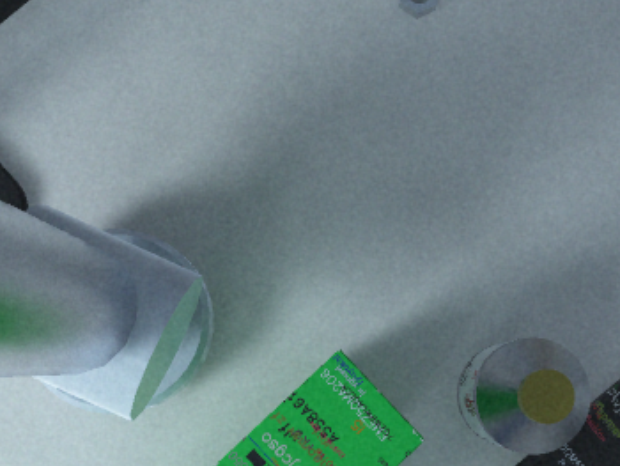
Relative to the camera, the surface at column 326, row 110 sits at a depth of 78.5cm.
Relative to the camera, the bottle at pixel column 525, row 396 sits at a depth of 61.5cm.
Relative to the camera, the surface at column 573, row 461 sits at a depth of 74.8cm.
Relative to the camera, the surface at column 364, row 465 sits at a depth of 54.8cm.
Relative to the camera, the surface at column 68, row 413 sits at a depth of 76.1cm.
